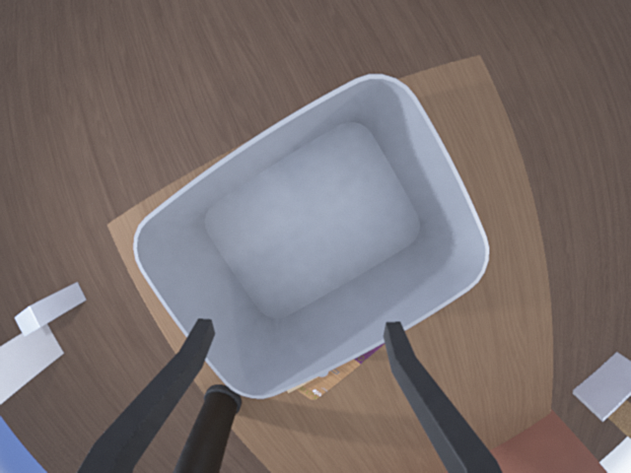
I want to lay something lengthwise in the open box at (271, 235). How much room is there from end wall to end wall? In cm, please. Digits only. 35.4
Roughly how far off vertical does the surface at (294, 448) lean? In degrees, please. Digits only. 90
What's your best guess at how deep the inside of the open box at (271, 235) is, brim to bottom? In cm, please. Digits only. 23.4
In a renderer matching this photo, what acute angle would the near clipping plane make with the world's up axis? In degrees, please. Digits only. 80
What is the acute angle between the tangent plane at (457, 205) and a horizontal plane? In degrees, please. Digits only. 90
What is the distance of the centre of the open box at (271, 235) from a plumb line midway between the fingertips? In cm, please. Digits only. 0.5
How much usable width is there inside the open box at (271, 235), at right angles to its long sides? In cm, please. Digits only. 25.6
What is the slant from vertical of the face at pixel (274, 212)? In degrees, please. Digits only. 90
